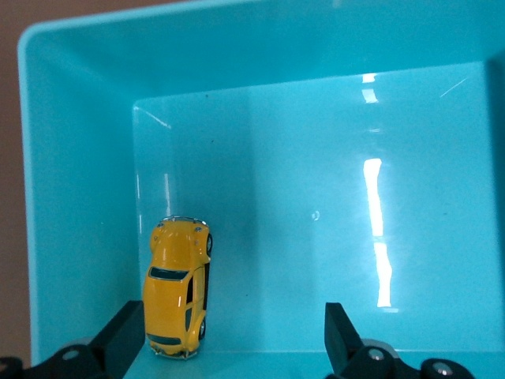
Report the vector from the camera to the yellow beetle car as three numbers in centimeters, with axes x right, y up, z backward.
(-5.8, -6.7, -22.4)
